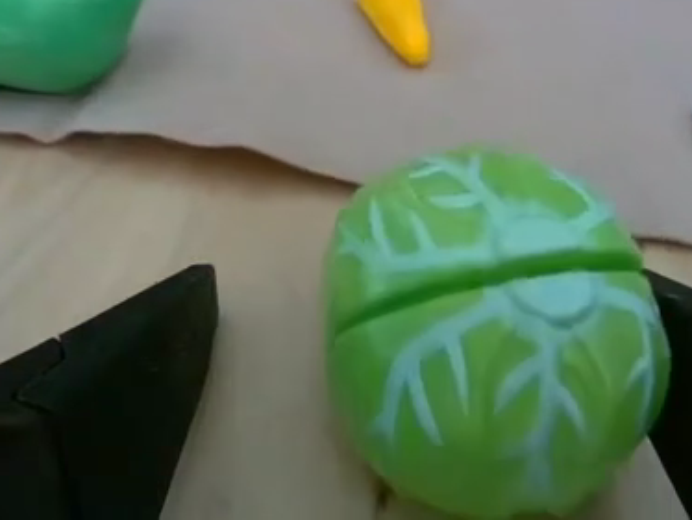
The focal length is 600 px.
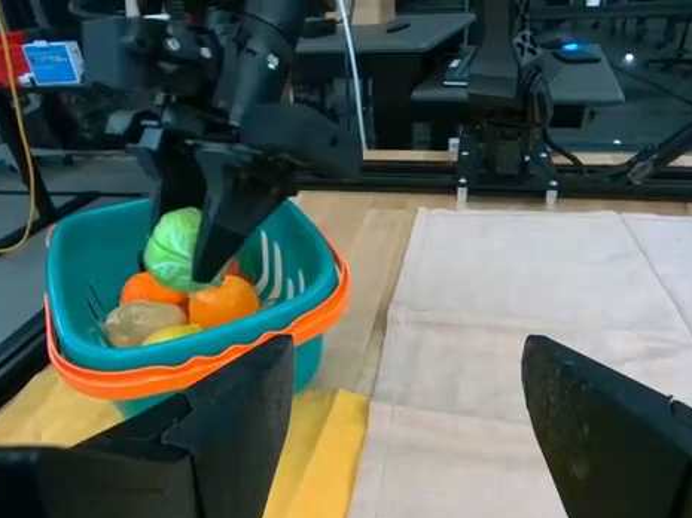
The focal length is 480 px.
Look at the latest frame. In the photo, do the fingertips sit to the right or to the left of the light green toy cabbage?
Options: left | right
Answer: right
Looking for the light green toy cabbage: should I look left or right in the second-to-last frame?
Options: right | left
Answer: right
